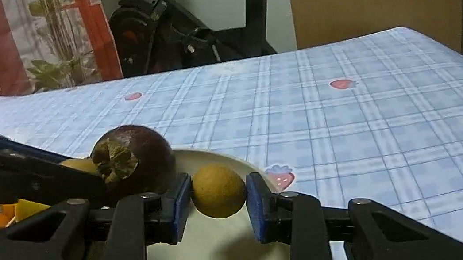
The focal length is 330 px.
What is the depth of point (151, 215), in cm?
9.4
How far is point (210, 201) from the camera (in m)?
0.131
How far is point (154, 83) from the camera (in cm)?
45.5
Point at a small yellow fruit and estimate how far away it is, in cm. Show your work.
Location: (219, 189)
Endpoints: (218, 164), (218, 218)
Size in the image = 218 - 164 = 54 px
True size ≈ 2.3 cm
Depth = focal length × true size / size in the image = 330 × 2.3 / 54 = 14.1 cm
